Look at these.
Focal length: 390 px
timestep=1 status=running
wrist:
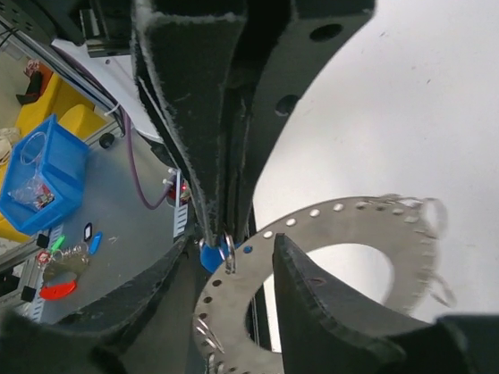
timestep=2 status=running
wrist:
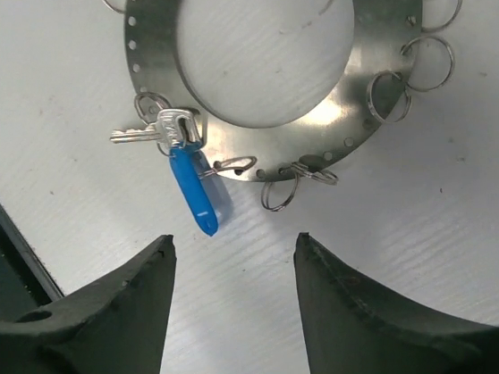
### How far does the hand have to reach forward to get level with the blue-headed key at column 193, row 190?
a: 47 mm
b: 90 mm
a

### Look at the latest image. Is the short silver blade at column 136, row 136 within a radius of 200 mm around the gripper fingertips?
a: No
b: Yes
b

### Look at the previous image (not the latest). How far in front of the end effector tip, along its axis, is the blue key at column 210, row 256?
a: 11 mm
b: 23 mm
a

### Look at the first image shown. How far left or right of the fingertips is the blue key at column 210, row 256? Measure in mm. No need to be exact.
Left: 11 mm.

